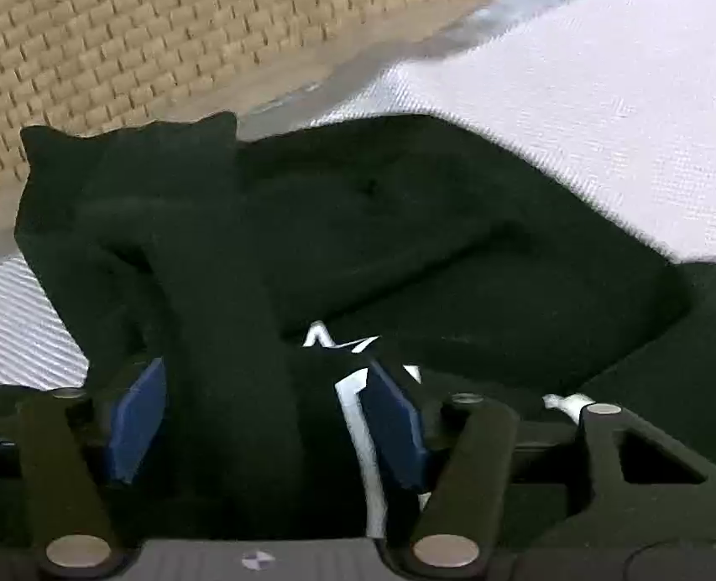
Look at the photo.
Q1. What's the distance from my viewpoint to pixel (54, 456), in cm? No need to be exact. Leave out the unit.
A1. 8

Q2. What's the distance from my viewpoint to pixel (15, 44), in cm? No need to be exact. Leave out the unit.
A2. 33

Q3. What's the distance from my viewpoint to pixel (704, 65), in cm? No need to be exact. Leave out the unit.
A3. 35

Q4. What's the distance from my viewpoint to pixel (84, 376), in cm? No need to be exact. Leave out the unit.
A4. 29

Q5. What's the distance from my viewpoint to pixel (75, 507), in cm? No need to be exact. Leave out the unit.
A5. 7

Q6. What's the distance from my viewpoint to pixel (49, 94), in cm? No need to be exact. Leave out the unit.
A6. 36

